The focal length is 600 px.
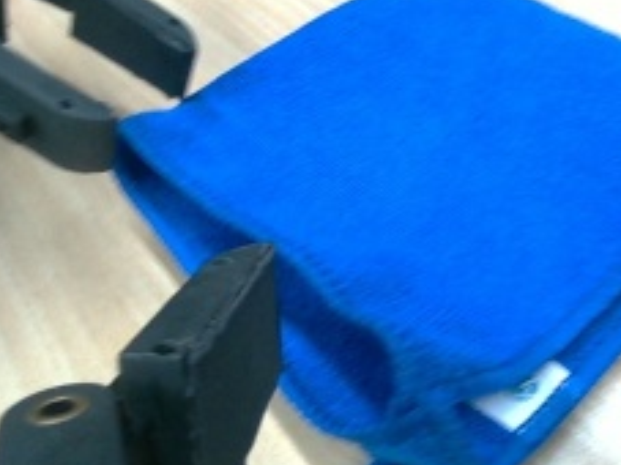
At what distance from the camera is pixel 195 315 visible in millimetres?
79

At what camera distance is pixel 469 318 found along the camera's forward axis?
0.145 metres

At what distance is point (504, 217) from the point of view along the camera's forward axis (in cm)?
15.9

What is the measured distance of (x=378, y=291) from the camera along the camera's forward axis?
0.156 m

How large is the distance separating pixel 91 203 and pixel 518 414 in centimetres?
17.2

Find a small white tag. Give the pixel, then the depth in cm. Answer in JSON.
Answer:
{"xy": [526, 397], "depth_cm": 13.3}

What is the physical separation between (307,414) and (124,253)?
98 millimetres

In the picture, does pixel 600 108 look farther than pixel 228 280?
Yes

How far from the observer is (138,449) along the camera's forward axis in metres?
0.072

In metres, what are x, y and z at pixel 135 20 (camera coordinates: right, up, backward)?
(-0.051, 0.063, -0.190)

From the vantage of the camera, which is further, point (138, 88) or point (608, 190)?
point (138, 88)

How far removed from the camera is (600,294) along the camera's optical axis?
138 mm

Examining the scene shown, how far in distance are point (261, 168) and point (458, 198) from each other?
0.061 meters

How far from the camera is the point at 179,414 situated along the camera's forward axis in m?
0.071

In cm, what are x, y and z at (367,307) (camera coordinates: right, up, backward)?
(1.5, -2.0, -15.4)

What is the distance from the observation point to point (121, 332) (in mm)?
196

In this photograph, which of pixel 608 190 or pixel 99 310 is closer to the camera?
pixel 608 190

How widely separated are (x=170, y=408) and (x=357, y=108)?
142mm
